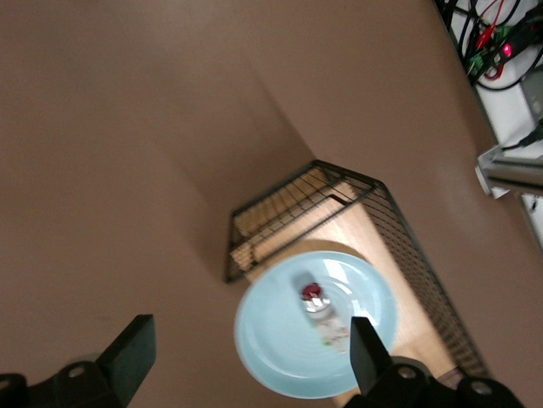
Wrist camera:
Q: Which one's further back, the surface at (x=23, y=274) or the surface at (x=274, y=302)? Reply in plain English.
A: Of the surface at (x=23, y=274) and the surface at (x=274, y=302), the more remote from the camera is the surface at (x=23, y=274).
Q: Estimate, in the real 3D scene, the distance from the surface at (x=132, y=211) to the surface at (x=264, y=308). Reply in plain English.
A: The vector from the surface at (x=132, y=211) to the surface at (x=264, y=308) has a length of 266 millimeters.
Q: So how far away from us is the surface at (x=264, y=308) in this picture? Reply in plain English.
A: The surface at (x=264, y=308) is at a depth of 379 millimeters.
